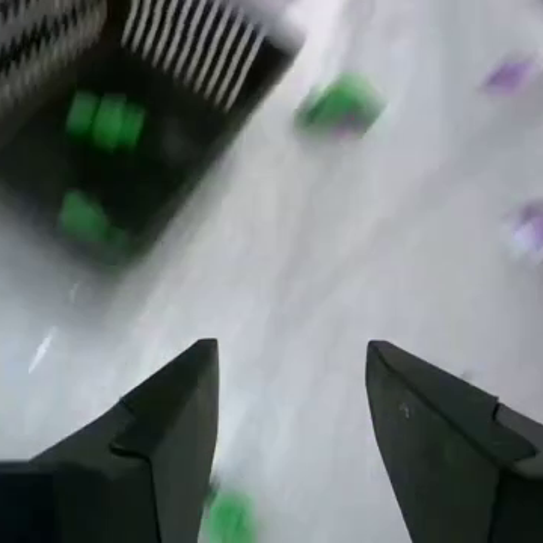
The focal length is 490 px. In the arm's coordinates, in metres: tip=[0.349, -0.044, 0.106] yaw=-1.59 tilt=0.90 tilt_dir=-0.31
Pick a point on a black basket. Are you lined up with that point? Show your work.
Black basket: pixel (187, 55)
Going straight down, the gripper lands at: (187, 441)
Offset right in the picture ~ -0.018 m
Offset up in the picture ~ 0.197 m
Picture right, in the arm's axes = (cos(yaw), sin(yaw)) = (cos(-1.59), sin(-1.59)) = (-0.019, -1.000)
Picture up, in the arm's axes = (-sin(yaw), cos(yaw)) = (1.000, -0.019)
Move = offset right * picture right + offset up * picture up = -0.018 * (-0.019, -1.000) + 0.197 * (1.000, -0.019) = (0.197, 0.014) m
Goal = tip + move = (0.349, -0.044) + (0.197, 0.014) = (0.546, -0.030) m
Length of the move = sqrt(0.197**2 + 0.014**2) = 0.197 m
Lined up (within 0.02 m)? 0.197 >= 0.02, so no
